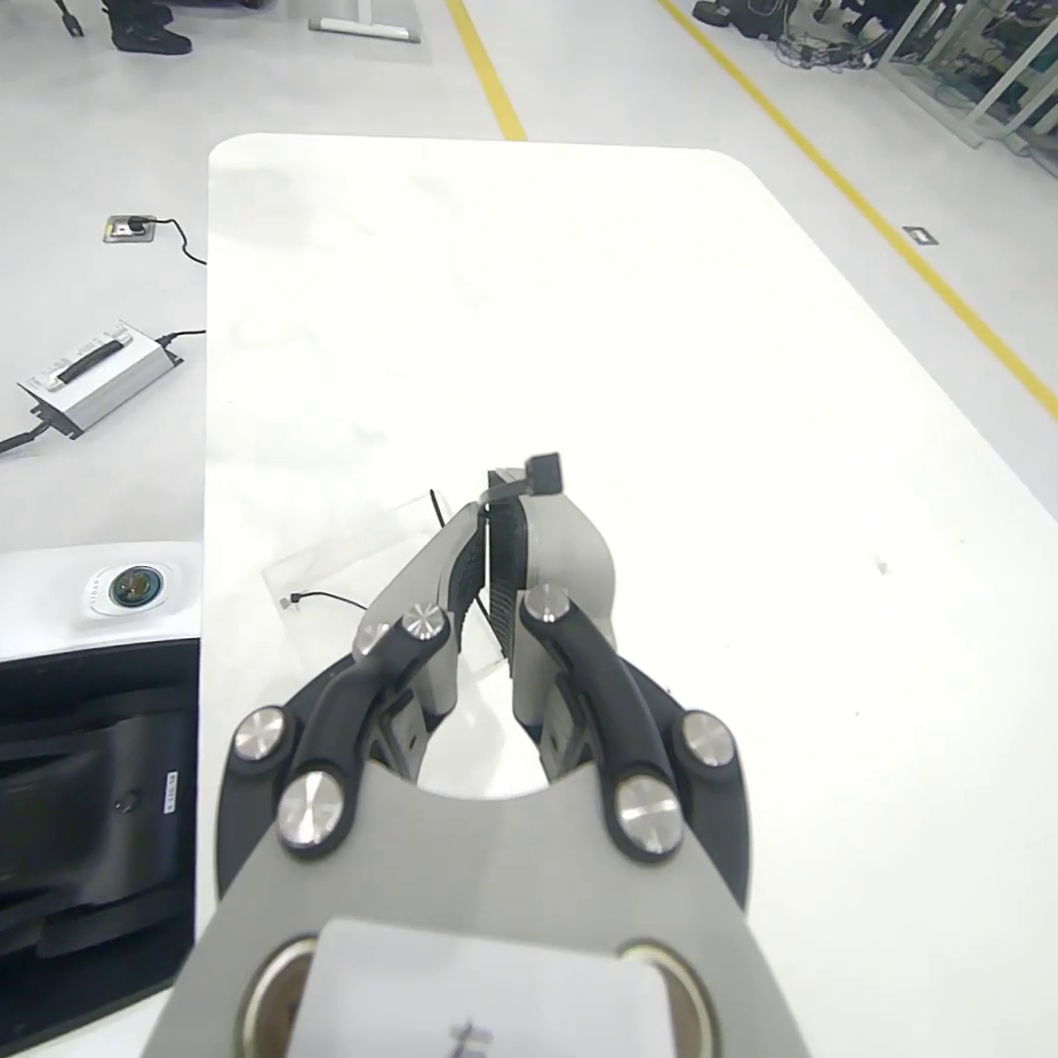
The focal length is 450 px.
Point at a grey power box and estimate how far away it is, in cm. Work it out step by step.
Position in the image: (120, 362)
Edge pixels: (82, 346), (119, 406)
Apparent size = √((119 - 82)² + (406 - 346)²) = 70 px
Real size ≈ 14.8 cm
Depth = focal length · real size / apparent size = 450 · 14.8 / 70 = 95.1 cm
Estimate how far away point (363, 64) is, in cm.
196.7
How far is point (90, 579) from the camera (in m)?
0.512
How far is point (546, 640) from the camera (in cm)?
8.0
